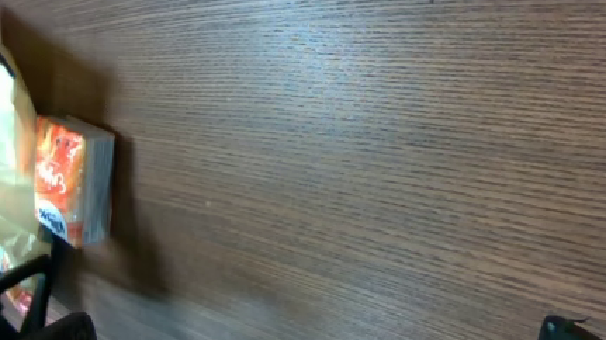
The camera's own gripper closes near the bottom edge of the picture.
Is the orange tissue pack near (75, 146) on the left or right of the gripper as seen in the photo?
Left
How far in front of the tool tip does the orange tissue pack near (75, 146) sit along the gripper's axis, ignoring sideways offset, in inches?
6.9 inches
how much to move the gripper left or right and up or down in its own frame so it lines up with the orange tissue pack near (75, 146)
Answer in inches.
5.6 inches to the left, 1.1 inches down
